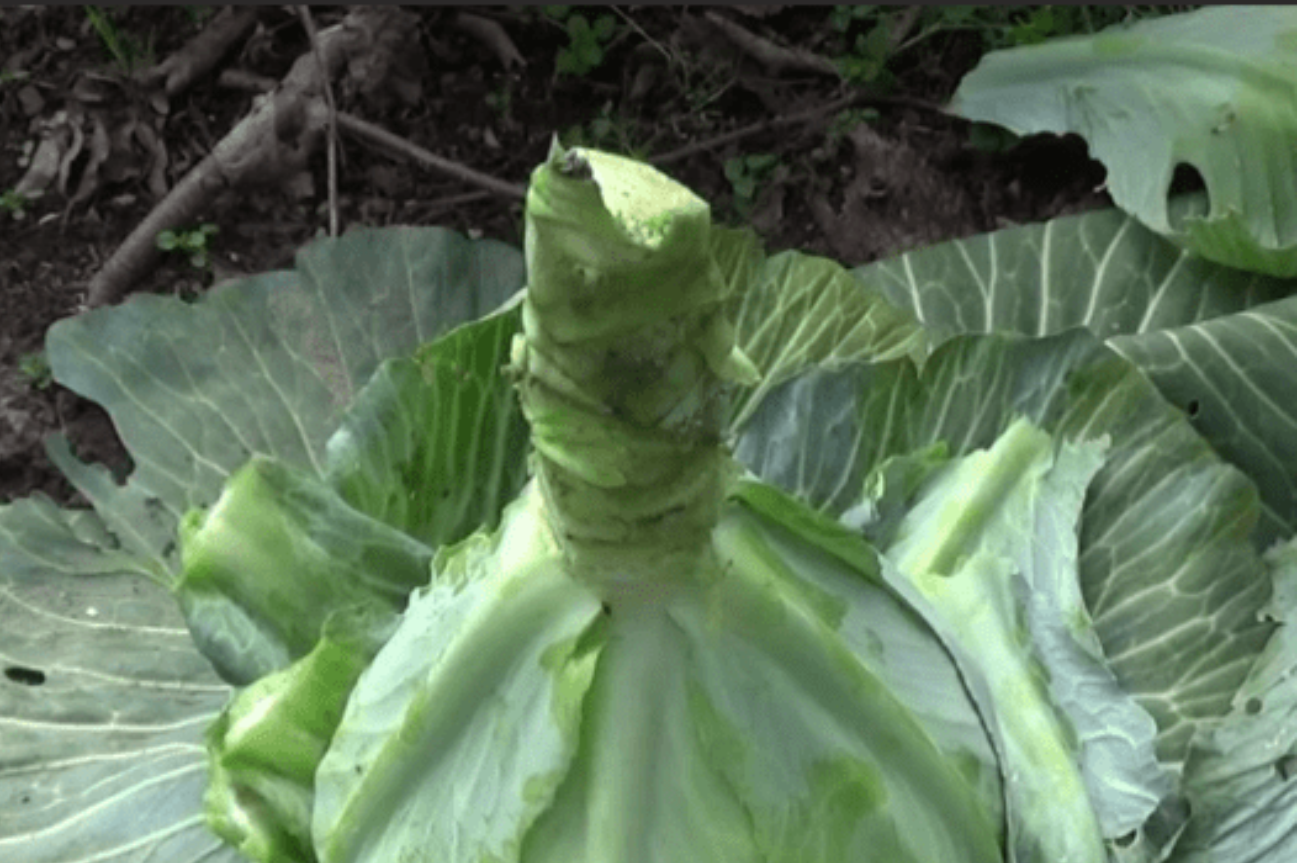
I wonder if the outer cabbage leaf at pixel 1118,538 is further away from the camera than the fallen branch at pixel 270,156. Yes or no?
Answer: no
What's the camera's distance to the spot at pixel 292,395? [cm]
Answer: 86.0 cm
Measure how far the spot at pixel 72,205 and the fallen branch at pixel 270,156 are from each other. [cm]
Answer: 8.5 cm
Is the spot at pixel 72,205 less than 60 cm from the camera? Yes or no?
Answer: no
